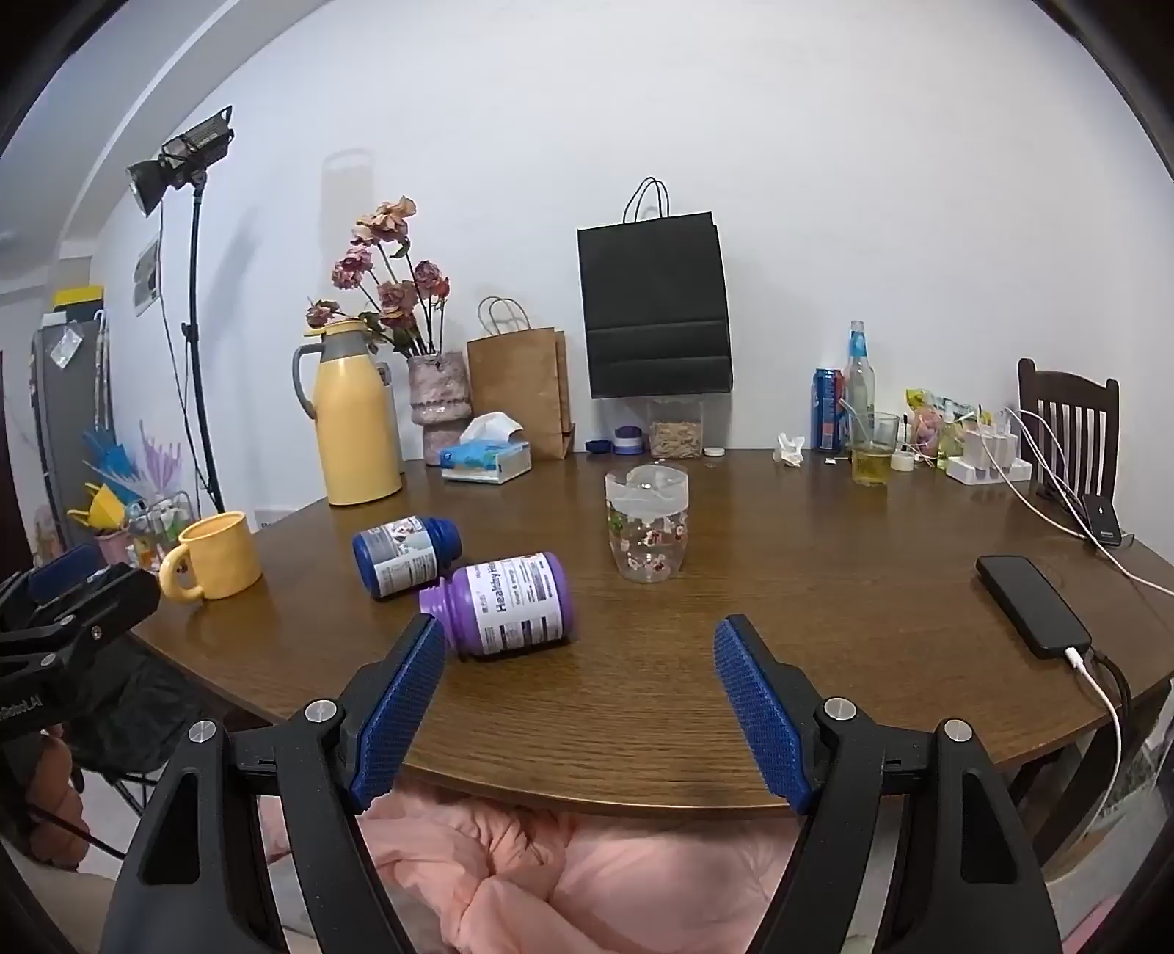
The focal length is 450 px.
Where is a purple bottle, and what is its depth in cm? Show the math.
Location: (499, 604)
Edge pixels: (487, 563), (505, 650)
Size in the image = √((505 − 487)² + (650 − 563)²) = 89 px
True size ≈ 5.9 cm
Depth = focal length × true size ÷ size in the image = 450 × 5.9 ÷ 89 = 29.8 cm
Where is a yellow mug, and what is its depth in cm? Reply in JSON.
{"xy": [218, 548], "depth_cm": 37.3}
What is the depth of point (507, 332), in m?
0.91
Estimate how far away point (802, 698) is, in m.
0.08
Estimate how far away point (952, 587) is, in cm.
30.0
